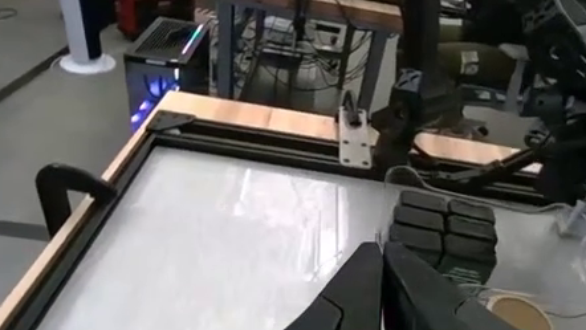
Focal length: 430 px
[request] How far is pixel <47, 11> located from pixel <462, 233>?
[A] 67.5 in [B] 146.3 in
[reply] B
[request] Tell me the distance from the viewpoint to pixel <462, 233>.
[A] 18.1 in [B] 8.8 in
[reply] A
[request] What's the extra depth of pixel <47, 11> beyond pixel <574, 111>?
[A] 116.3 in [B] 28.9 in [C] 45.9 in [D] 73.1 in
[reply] A
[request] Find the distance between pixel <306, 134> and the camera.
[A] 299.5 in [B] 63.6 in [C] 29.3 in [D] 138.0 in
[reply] C
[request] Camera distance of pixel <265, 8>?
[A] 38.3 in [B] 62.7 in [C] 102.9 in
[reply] B
